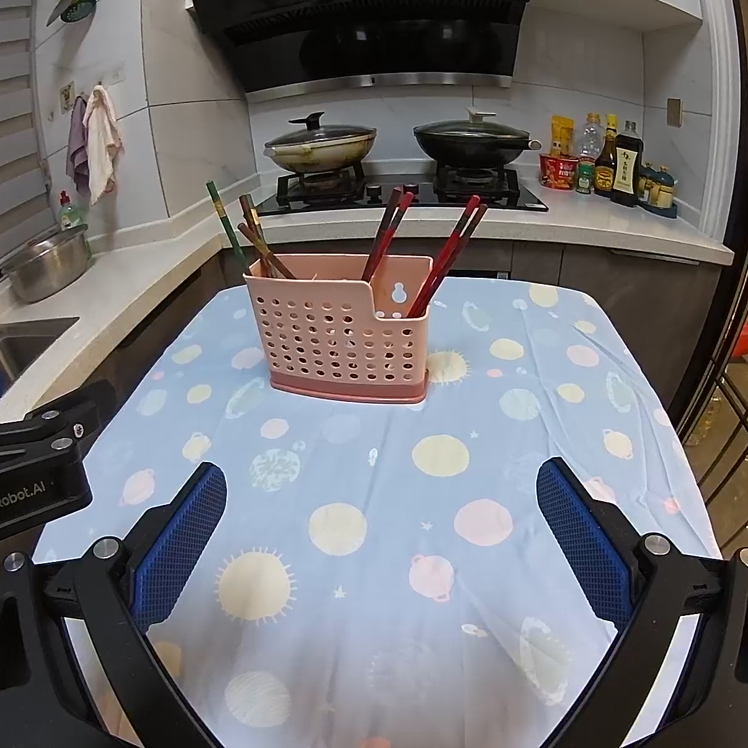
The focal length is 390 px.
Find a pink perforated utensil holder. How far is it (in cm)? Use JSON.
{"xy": [340, 339], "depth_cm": 38.0}
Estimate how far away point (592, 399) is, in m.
0.401
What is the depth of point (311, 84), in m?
1.013
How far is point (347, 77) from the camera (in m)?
0.988
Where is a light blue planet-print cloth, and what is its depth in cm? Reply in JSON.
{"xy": [381, 500], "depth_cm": 31.9}
